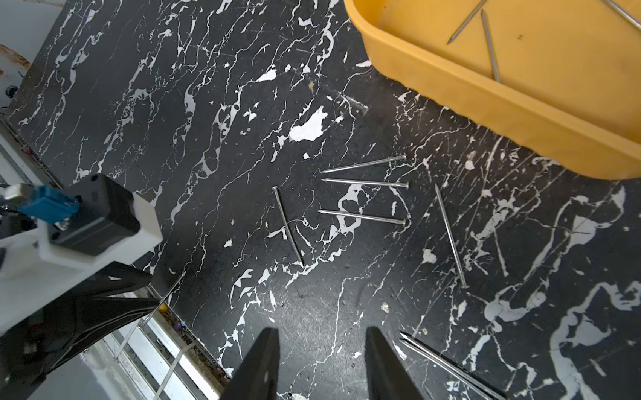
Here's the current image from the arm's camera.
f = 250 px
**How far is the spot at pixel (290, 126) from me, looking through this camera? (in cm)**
About 25.0 cm.

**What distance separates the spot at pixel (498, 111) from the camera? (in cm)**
About 15.7 cm from the camera.

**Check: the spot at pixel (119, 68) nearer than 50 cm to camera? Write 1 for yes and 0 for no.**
1

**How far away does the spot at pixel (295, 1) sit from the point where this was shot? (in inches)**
Depth: 10.5 in.

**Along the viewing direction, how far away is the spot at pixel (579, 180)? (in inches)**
Roughly 7.0 in from the viewpoint.

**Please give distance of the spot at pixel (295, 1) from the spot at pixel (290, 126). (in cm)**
Estimated: 13.1 cm.

